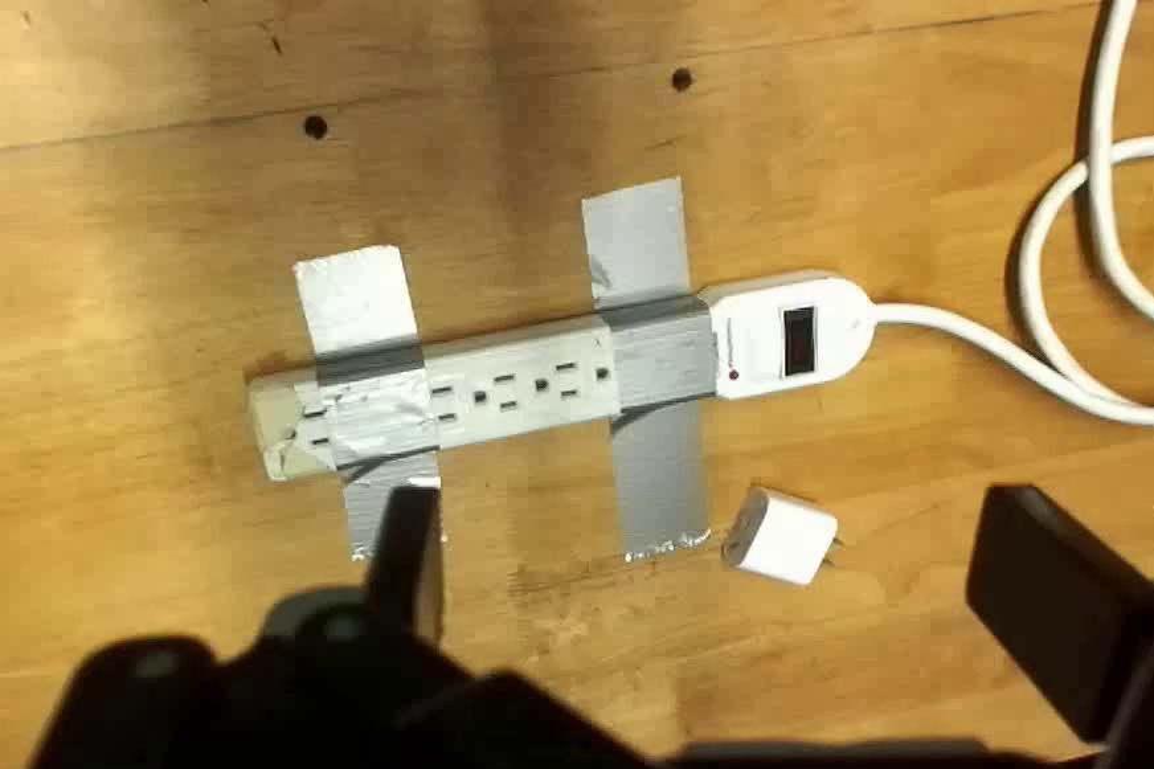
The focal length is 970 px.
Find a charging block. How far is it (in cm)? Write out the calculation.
Location: (788, 536)
Endpoints: (734, 522), (828, 555)
Size in the image = sqrt((828 - 734)^2 + (555 - 522)^2) = 100 px
Actual size: about 5.1 cm
Depth = focal length * actual size / size in the image = 970 * 5.1 / 100 = 49.5 cm
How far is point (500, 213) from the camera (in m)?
0.438
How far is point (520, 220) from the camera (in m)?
0.440
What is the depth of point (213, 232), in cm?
41.8
